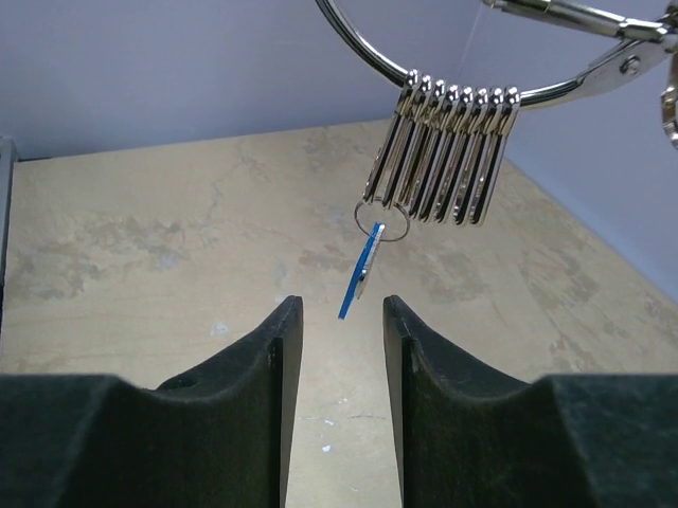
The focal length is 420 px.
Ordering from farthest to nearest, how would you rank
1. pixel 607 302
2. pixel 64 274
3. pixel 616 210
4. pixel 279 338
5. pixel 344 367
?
pixel 616 210
pixel 607 302
pixel 64 274
pixel 344 367
pixel 279 338

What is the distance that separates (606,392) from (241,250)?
46.6 cm

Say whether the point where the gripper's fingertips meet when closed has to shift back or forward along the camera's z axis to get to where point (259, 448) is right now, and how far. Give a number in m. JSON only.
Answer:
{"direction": "back", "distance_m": 0.072}

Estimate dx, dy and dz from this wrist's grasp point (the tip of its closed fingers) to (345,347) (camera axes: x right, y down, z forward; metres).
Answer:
(0.001, 0.070, 0.257)

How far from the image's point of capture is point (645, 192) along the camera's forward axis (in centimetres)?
55.1

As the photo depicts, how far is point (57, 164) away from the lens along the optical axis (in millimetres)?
536

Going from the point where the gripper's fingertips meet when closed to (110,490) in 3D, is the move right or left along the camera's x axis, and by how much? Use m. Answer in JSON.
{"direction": "left", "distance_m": 0.020}

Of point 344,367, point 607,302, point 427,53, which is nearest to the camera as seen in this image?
point 344,367

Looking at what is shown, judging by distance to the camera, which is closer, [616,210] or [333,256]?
[333,256]

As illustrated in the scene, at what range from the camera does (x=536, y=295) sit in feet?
1.60

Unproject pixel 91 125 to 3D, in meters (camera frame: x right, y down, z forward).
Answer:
(-0.355, -0.187, 0.573)

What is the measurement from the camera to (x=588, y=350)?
1.453 feet

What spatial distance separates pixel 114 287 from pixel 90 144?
28.9cm

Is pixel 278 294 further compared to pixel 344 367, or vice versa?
pixel 278 294

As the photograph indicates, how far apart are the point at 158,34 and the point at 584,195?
25.40 inches

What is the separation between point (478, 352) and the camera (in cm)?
42.3

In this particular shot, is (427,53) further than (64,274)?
Yes

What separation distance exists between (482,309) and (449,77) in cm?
53.1

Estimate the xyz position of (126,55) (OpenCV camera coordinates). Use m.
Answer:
(-0.286, -0.266, 0.535)

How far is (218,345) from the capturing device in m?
0.39

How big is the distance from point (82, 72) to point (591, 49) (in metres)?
0.69

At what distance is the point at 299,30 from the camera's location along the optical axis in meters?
0.61

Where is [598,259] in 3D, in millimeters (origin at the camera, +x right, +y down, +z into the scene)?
(337, 0, 551)

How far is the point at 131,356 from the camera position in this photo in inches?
14.58

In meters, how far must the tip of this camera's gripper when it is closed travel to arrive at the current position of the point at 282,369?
0.05

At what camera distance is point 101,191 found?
514 millimetres

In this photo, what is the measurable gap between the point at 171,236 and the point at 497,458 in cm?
48.3
